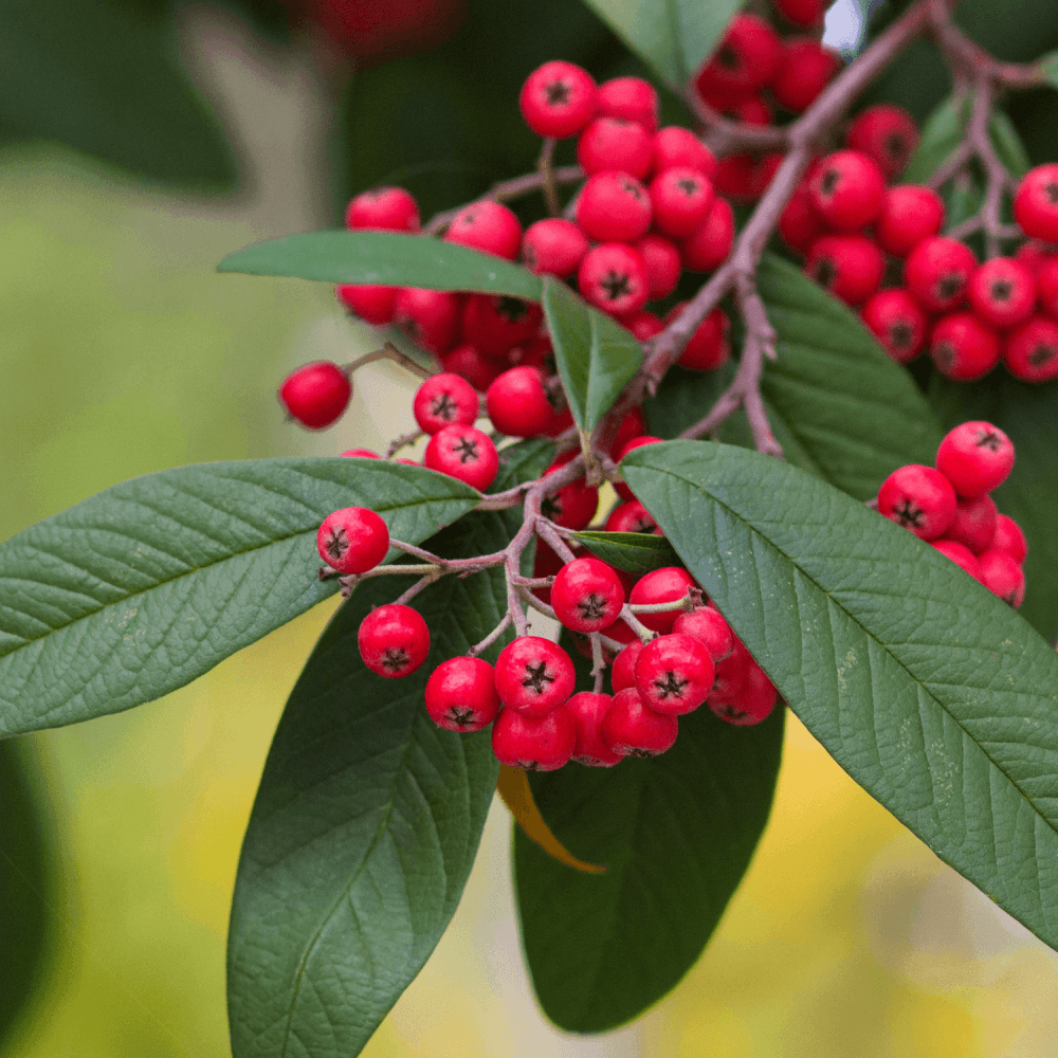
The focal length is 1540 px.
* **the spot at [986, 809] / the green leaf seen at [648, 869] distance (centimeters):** 5.4
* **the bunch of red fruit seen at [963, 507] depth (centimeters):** 13.7
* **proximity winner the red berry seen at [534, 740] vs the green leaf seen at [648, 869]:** red berry
